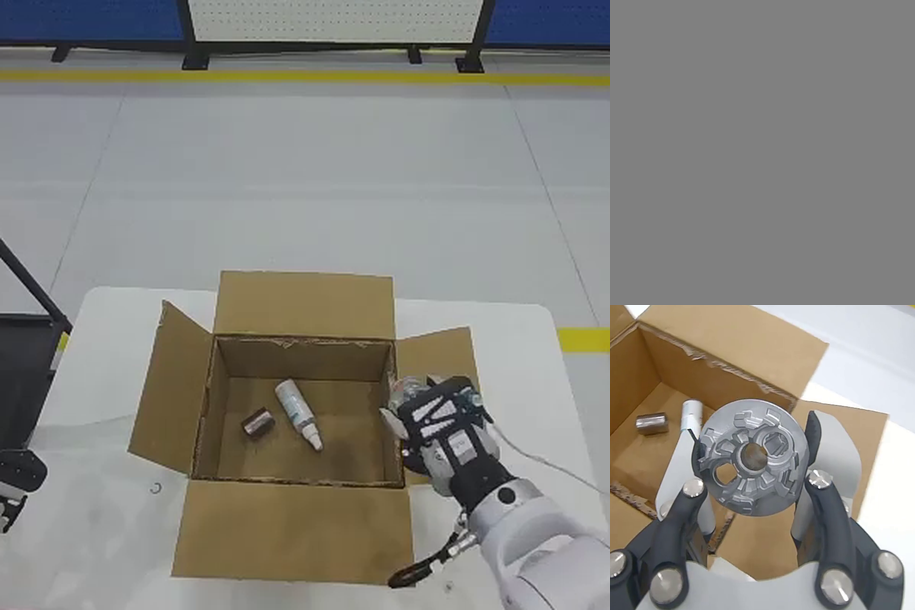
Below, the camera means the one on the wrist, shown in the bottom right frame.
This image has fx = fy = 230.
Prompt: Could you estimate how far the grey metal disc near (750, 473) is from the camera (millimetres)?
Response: roughly 108 millimetres

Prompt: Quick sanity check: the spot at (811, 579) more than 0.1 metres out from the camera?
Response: no

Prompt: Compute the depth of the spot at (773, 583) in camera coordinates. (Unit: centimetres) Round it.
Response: roughly 7 centimetres

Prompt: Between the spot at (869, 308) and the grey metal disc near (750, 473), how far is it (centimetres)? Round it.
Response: roughly 210 centimetres

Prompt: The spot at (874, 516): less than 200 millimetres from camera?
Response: no

